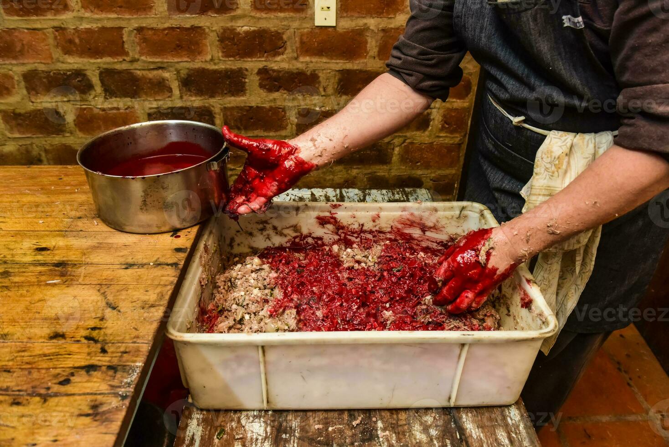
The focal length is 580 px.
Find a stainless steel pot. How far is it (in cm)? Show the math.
Position in the image: (156, 189)
Opposite edges: (88, 179), (227, 176)
Size in the image = √((227 − 88)² + (179 − 176)²) = 139 px
Actual size ≈ 24.4 cm
Depth = focal length × actual size / size in the image = 580 × 24.4 / 139 = 101.8 cm
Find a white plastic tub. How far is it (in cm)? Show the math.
Position in the image: (352, 352)
Opposite edges: (167, 325), (553, 333)
Size in the image = √((553 − 167)² + (333 − 325)²) = 386 px
Actual size ≈ 59.3 cm
Depth = focal length × actual size / size in the image = 580 × 59.3 / 386 = 89.1 cm
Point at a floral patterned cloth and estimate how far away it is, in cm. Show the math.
Position in the image: (547, 183)
Opposite edges: (547, 353), (560, 130)
Size in the image = √((560 − 547)² + (353 − 130)²) = 223 px
Actual size ≈ 38.2 cm
Depth = focal length × actual size / size in the image = 580 × 38.2 / 223 = 99.4 cm
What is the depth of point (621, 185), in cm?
83.4
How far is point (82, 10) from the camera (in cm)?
136.2
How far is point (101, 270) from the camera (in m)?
0.94
